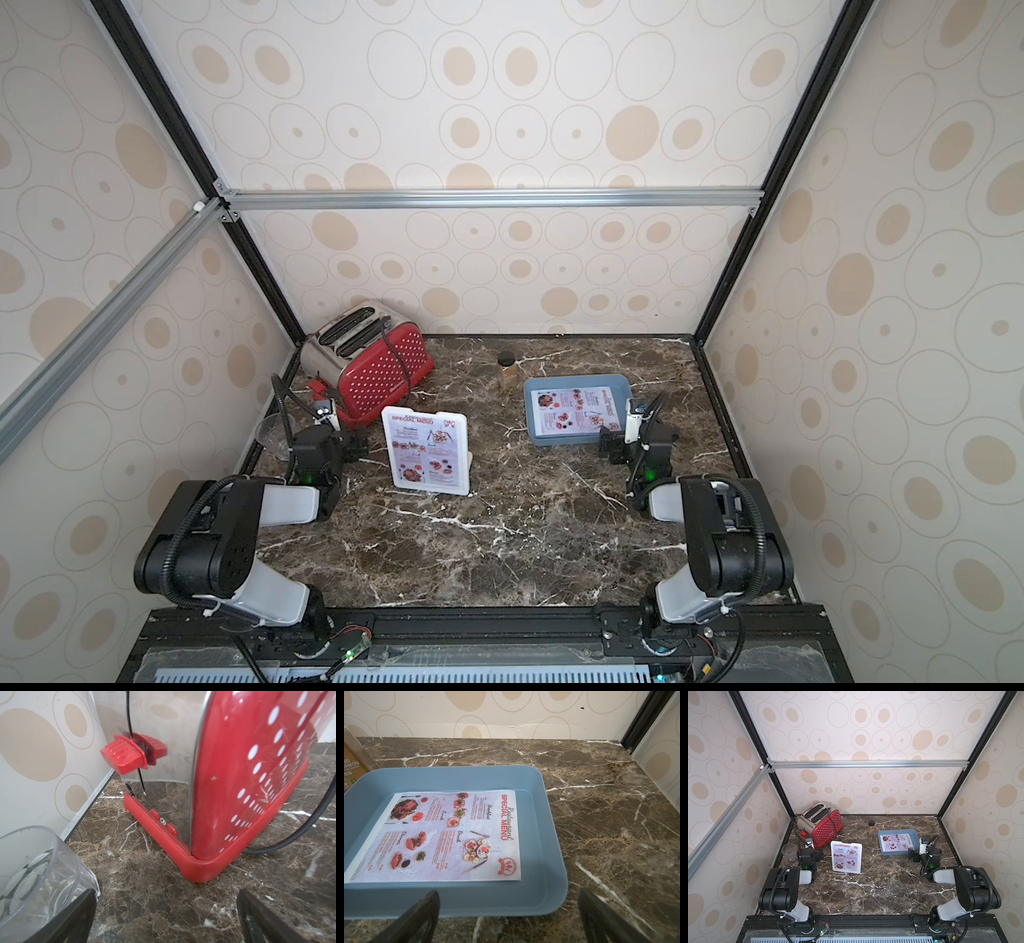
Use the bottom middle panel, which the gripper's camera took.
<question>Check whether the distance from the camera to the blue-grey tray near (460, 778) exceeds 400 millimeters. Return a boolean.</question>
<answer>false</answer>
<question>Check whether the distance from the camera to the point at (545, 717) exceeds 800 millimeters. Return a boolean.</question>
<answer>false</answer>
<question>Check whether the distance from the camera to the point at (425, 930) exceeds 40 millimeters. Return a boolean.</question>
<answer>true</answer>
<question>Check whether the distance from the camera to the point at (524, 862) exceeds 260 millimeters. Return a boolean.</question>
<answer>false</answer>
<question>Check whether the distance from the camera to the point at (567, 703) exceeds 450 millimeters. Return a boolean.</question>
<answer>false</answer>
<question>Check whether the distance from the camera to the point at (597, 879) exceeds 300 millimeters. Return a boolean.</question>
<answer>false</answer>
